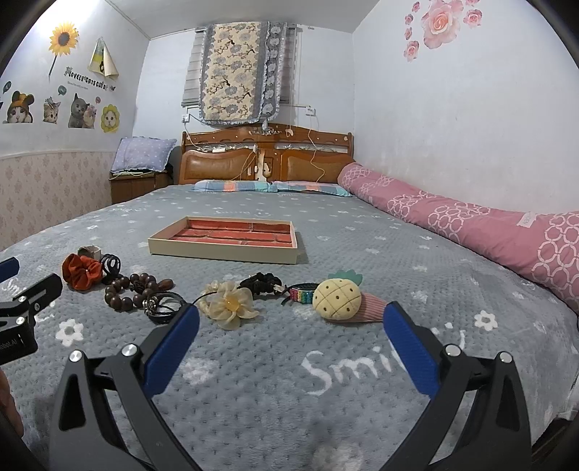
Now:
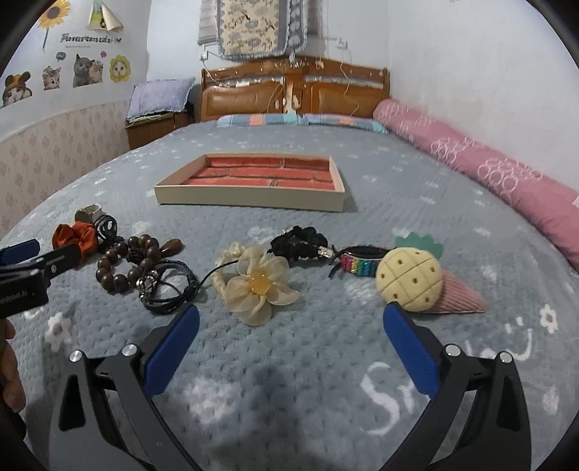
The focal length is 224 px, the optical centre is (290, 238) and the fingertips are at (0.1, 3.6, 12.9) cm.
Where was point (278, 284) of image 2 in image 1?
[244, 305]
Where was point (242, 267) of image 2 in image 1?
[220, 294]
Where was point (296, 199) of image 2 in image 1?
[260, 254]
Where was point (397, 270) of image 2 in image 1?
[325, 292]
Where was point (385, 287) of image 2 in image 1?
[317, 304]
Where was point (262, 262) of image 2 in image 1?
[234, 290]
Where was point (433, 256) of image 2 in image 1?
[353, 282]
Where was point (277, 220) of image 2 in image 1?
[245, 270]
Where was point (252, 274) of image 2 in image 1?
[227, 298]
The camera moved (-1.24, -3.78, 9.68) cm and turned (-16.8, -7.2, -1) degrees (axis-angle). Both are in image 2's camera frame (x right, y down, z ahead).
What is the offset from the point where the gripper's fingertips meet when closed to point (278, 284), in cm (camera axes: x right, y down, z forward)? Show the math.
Same point in image 1: (244, 305)
Lens distortion: too large to triangulate
Depth by eye ≈ 18.8 cm
Right of the camera = (x − centre x) × depth / focal length = (278 − 290) × 18.8 / 224 = -1.0 cm
Down from the camera = (y − centre y) × depth / focal length = (284 − 238) × 18.8 / 224 = 3.9 cm
From the fingertips = (right, down, depth) − fingertips = (-1.0, 3.9, 18.8) − (0.1, 3.6, 12.9) = (-1.1, 0.3, 5.9) cm
Between the fingers? no
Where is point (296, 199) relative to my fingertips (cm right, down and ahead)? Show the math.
Same point in image 1: (260, 254)
Lens distortion: too large to triangulate
Depth by eye ≈ 33.7 cm
Right of the camera = (x − centre x) × depth / focal length = (296 − 290) × 33.7 / 224 = 0.9 cm
Down from the camera = (y − centre y) × depth / focal length = (199 − 238) × 33.7 / 224 = -5.9 cm
From the fingertips = (right, down, depth) − fingertips = (0.9, -5.9, 33.7) − (0.1, 3.6, 12.9) = (0.8, -9.5, 20.8) cm
Between the fingers? no
